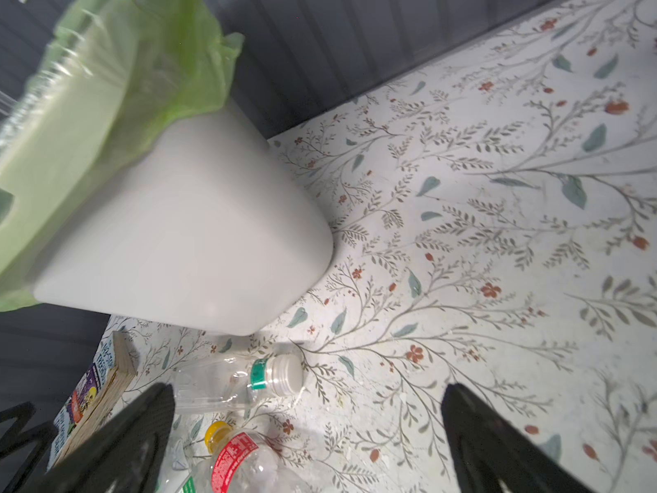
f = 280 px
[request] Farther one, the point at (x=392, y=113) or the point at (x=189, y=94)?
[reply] The point at (x=392, y=113) is further.
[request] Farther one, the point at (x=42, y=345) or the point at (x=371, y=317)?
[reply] The point at (x=42, y=345) is further.
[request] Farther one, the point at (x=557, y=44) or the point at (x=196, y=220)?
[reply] The point at (x=557, y=44) is further.
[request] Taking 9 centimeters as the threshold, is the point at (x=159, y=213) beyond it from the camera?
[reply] yes
